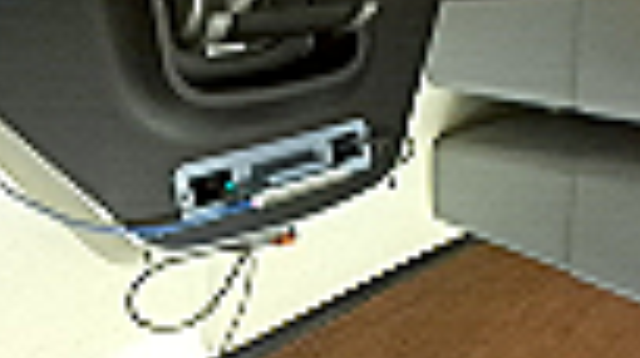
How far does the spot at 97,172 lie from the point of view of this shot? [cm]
46.5 cm, roughly.
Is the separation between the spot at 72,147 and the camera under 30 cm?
No.
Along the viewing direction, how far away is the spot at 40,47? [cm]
Roughly 43.2 cm.
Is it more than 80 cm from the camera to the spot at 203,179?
No.
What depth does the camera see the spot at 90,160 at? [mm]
Looks like 461 mm.
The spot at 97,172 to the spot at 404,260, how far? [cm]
Best guess: 86.5 cm.
